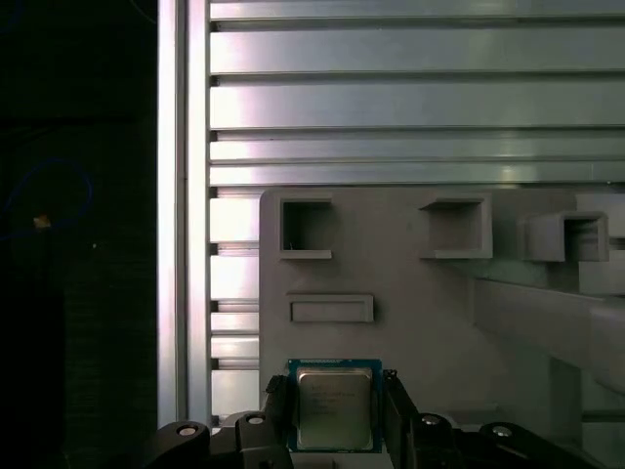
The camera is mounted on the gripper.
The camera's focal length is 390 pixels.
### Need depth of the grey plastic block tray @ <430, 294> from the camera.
26.1 centimeters.

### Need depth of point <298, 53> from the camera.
27.4 centimeters.

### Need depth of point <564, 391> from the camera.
26.0 centimeters.

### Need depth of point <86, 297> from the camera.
112.0 centimeters.

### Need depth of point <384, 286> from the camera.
26.1 centimeters.

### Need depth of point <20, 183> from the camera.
113.2 centimeters.

